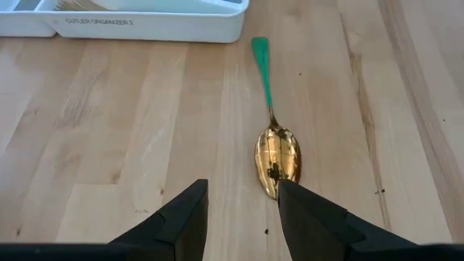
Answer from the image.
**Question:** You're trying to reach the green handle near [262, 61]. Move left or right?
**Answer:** For alignment with the green handle near [262, 61], the direction of travel is right.

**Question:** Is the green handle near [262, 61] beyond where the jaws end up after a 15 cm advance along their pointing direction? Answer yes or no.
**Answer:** yes

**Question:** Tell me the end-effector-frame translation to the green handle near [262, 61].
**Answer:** The hand-frame displacement from the fingertips to the green handle near [262, 61] is 3.6 cm to the right, 4.6 cm up and 21.6 cm forward.

